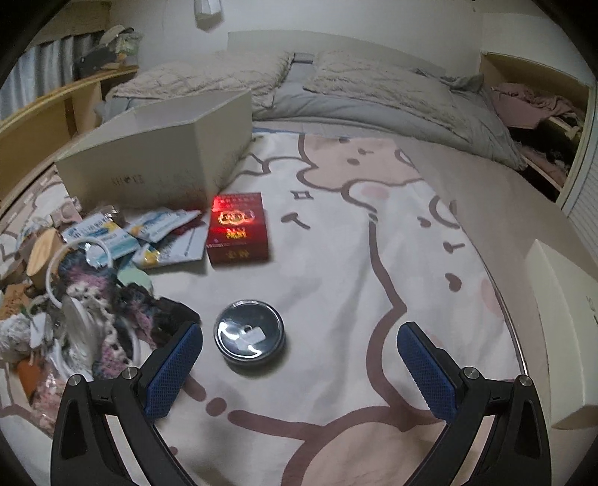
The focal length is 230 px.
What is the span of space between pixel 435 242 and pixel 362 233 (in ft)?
0.303

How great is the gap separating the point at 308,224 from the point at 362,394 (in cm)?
17.9

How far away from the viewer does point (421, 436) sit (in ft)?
0.329

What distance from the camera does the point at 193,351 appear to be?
94 mm

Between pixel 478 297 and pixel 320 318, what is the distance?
166 millimetres

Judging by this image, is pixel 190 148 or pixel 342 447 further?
pixel 190 148

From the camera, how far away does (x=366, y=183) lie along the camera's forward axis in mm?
333

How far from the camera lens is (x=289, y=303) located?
0.179m

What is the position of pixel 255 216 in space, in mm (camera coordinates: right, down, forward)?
(-44, -40, 221)

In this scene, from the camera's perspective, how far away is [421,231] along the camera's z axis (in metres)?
0.251

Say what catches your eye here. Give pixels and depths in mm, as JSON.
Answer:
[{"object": "round metal tin", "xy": [249, 335], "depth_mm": 143}, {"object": "red box", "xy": [237, 230], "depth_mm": 204}, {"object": "white storage box", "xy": [157, 153], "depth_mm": 209}]

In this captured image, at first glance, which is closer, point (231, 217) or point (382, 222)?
point (231, 217)

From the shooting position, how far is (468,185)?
0.414 meters

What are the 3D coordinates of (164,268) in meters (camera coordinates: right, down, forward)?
(-0.128, 0.010, 0.191)

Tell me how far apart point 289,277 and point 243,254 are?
4.6cm

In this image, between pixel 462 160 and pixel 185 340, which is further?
pixel 462 160

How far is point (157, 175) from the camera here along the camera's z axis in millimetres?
232

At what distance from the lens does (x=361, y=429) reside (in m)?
0.107
